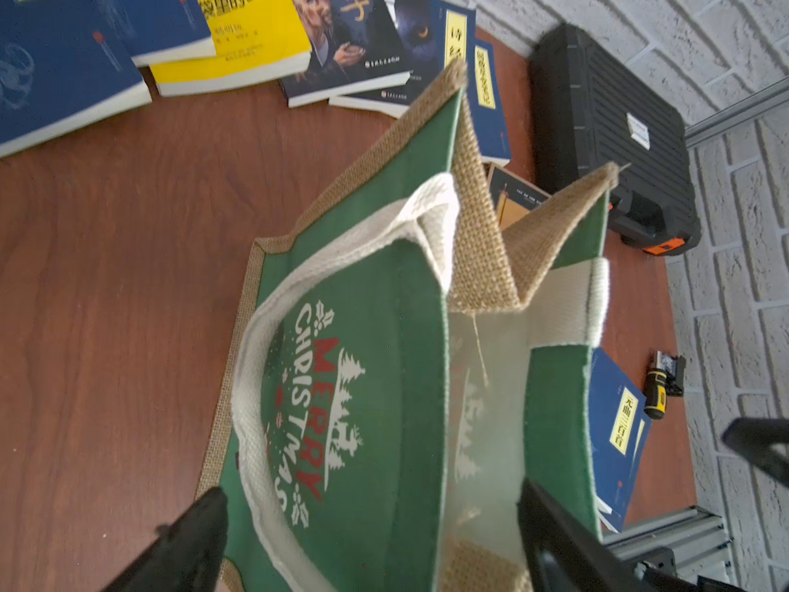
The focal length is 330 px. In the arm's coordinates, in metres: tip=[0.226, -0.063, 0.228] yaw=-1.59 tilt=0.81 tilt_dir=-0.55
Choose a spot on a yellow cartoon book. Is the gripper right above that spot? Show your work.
Yellow cartoon book: at (262, 44)
Where the gripper would land: (323, 455)
Offset right in the image ≈ -0.023 m
Offset up in the image ≈ 0.309 m
Image right, in the arm's axes = (cos(yaw), sin(yaw)) = (cos(-1.59), sin(-1.59)) = (-0.019, -1.000)
Image up, in the arm's axes = (-sin(yaw), cos(yaw)) = (1.000, -0.019)
Move = offset right * image right + offset up * image up = -0.023 * (-0.019, -1.000) + 0.309 * (1.000, -0.019) = (0.309, 0.017) m
Goal = tip + move = (0.226, -0.063) + (0.309, 0.017) = (0.535, -0.046) m
Length of the move = sqrt(0.309^2 + 0.017^2) = 0.309 m
Lined up (within 0.02 m)? 0.309 >= 0.02, so no
